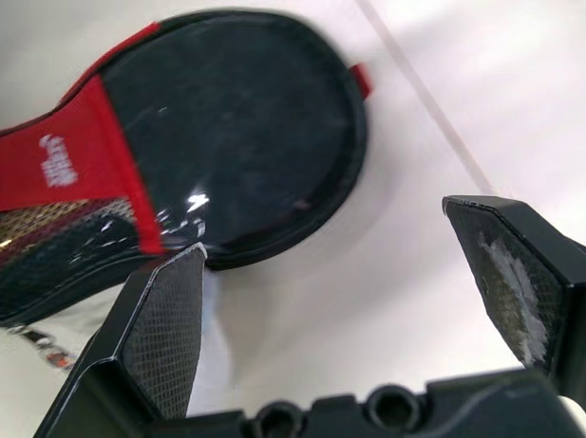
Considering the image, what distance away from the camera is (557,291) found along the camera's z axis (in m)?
0.060

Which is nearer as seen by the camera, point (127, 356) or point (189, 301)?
point (127, 356)

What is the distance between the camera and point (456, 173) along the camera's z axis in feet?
0.847

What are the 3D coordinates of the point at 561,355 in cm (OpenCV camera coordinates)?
(4.6, 2.4, 6.4)

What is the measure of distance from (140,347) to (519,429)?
0.058 meters

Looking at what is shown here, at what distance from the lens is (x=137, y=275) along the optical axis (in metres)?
0.079

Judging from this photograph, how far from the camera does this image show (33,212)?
0.209 m

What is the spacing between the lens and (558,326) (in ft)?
0.205

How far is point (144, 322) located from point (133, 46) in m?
0.226

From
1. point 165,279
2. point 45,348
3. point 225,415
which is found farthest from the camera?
point 45,348

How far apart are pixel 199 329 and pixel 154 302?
2.5 centimetres

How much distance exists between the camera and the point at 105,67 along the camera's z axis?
232mm

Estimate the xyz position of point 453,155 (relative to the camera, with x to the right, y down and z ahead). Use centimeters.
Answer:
(11.2, -4.5, 26.2)

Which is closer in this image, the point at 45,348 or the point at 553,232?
the point at 553,232

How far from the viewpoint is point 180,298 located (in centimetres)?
8.3

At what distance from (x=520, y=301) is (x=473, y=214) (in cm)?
2.3

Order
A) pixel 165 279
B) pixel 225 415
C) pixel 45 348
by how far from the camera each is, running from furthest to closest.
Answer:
1. pixel 45 348
2. pixel 165 279
3. pixel 225 415

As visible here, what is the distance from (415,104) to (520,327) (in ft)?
0.725

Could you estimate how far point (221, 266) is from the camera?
217 mm

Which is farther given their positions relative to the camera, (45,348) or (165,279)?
(45,348)

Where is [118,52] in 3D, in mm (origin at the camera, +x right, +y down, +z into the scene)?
(-111, -106, 234)

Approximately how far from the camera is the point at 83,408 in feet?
0.190
